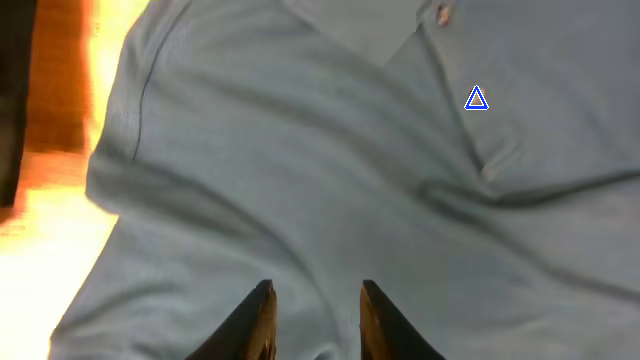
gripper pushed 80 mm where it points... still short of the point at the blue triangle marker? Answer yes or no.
Yes

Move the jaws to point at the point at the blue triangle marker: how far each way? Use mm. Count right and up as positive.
+115, +23

